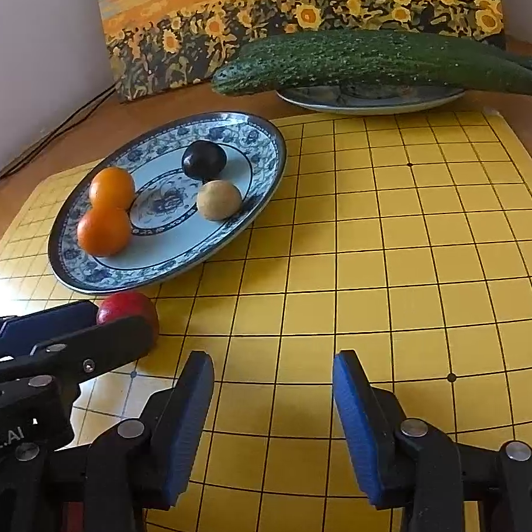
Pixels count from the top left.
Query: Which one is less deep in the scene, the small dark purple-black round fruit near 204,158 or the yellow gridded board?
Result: yellow gridded board
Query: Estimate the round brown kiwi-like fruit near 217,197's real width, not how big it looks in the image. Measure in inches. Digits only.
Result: 1.0
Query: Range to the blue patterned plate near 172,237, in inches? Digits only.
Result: 8.1
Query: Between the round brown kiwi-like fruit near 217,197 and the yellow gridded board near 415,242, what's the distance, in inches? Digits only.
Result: 4.1
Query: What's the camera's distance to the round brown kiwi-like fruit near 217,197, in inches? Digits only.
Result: 7.4
